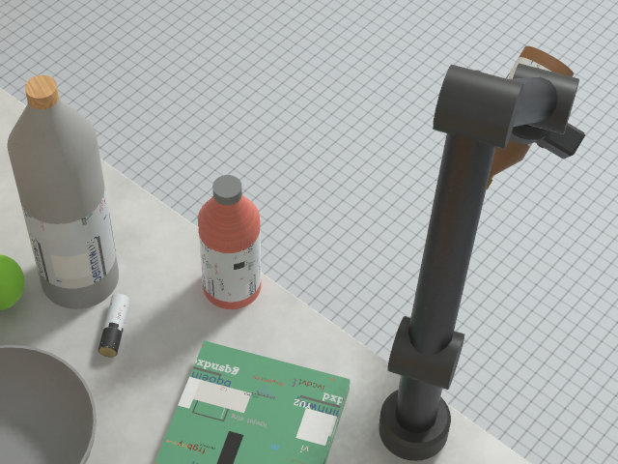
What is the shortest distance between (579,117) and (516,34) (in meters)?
0.274

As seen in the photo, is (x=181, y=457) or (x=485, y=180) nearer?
(x=485, y=180)

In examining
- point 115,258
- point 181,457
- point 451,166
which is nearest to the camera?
point 451,166

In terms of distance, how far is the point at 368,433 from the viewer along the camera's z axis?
1390mm

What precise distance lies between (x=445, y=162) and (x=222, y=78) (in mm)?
1831

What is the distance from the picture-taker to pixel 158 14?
118.46 inches

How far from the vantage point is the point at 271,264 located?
2593mm

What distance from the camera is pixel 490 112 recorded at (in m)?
1.050

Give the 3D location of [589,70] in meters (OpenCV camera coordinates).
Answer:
(0.618, -0.356, 2.927)

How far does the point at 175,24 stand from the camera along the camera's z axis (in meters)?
2.989

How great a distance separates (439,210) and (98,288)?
0.481 meters

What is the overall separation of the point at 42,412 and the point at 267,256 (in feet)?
4.069

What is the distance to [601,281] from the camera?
258.2 centimetres

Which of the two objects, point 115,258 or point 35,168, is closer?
point 35,168

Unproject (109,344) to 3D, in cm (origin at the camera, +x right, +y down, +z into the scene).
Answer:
(-21.4, 12.1, 142.6)

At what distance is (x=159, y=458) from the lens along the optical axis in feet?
4.404

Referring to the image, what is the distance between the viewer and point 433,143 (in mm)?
2789
